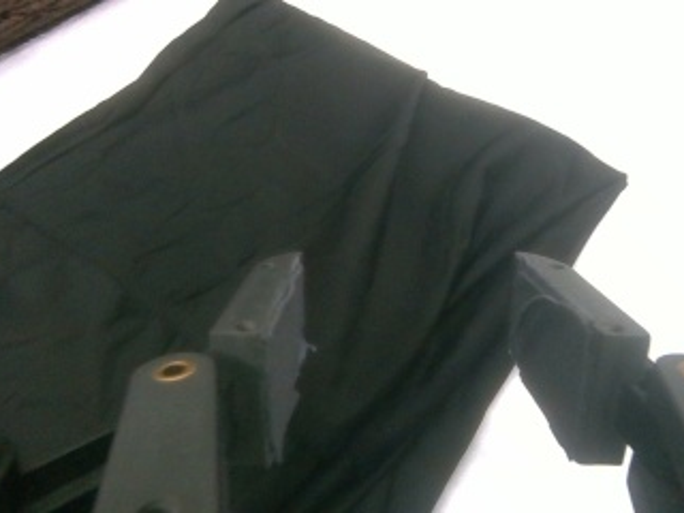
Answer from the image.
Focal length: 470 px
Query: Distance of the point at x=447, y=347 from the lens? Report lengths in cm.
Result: Roughly 13.7 centimetres.
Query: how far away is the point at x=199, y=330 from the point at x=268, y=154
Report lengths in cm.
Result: Roughly 7.2 centimetres.
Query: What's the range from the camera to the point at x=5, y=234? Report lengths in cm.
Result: Roughly 17.2 centimetres.
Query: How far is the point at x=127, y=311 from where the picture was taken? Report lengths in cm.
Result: Roughly 15.1 centimetres.
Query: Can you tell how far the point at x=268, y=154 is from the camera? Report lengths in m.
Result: Roughly 0.175 metres.
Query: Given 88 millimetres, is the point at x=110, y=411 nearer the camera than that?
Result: Nope.
